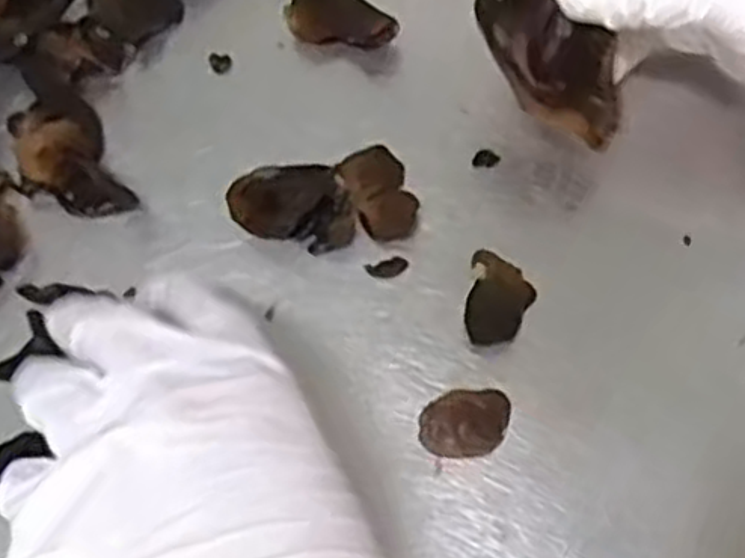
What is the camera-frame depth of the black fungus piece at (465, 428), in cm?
35.1
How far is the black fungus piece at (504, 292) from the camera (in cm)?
36.5
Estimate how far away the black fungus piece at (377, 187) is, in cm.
37.8
